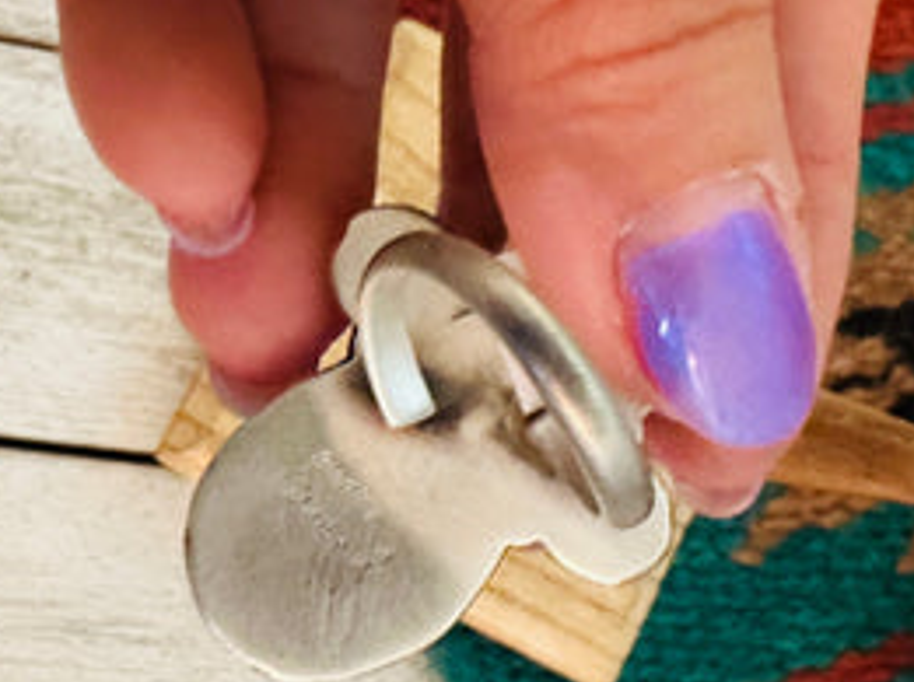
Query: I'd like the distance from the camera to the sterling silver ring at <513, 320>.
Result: approx. 15.6 cm
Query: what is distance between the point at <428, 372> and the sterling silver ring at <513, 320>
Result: approx. 1.7 cm
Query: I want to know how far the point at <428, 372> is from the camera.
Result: approx. 17.2 cm
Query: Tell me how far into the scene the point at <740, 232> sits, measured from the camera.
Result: approx. 15.8 cm
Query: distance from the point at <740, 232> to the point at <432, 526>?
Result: approx. 2.9 cm
